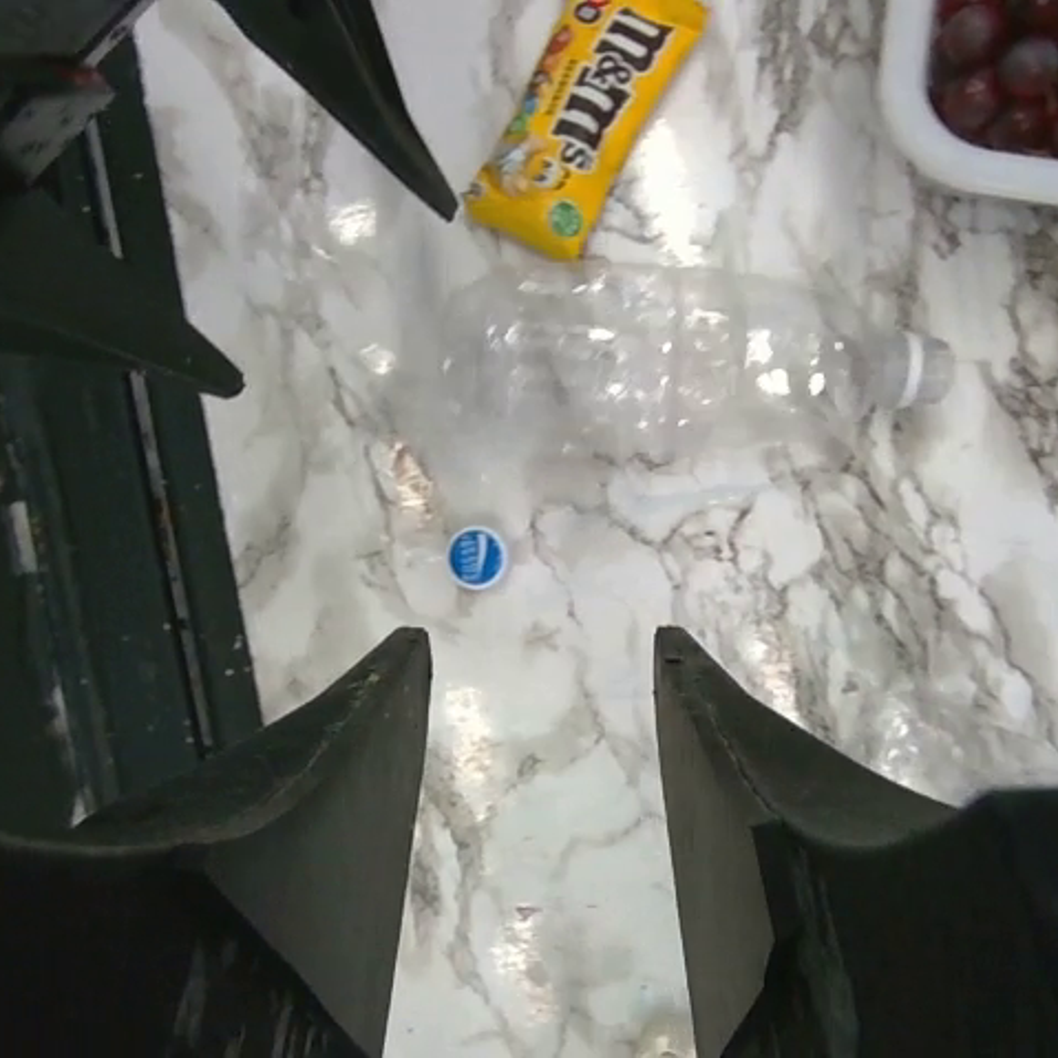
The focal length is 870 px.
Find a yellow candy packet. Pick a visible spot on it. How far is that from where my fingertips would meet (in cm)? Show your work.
Where the fingertips would meet: at (540, 647), depth ~ 14.9 cm
Yellow candy packet: at (617, 51), depth ~ 37.5 cm
Ahead = object depth - fingertip depth = 37.5 - 14.9 = 22.6 cm
Right of the fingertips ~ 2.4 cm
Down from the fingertips ~ -22.9 cm
Straight-line distance = sqrt(ahead**2 + right**2 + down**2) = sqrt(22.6**2 + 2.4**2 + (-22.9)**2) = 32.3 cm
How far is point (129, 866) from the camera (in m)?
0.050
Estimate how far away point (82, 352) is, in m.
0.228
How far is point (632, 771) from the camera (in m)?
0.399
